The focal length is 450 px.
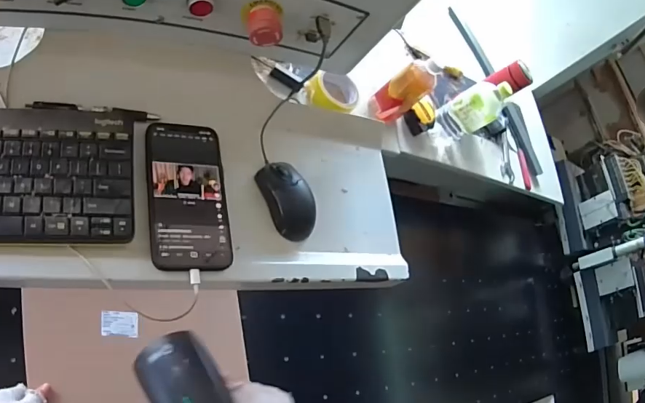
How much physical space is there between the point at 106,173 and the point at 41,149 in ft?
0.224

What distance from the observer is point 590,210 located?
1405 millimetres

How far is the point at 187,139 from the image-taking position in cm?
46.0

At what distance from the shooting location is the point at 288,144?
548 mm

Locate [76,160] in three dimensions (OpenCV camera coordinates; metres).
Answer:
(-0.227, -0.043, 0.374)

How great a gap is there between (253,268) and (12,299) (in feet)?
1.375

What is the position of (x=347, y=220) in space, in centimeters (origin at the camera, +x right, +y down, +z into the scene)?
(3.1, 2.3, 55.0)

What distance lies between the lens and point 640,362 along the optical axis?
1.245 meters

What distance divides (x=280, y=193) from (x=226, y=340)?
355 millimetres

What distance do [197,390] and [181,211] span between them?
6.95 inches

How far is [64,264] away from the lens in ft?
1.108

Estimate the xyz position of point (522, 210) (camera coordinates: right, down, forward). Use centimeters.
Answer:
(76.4, 1.8, 158.8)

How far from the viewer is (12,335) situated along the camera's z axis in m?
0.540

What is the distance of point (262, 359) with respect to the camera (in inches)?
29.30

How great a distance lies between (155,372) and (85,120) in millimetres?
255

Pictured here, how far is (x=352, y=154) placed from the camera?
0.594 m

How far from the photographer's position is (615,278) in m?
1.271
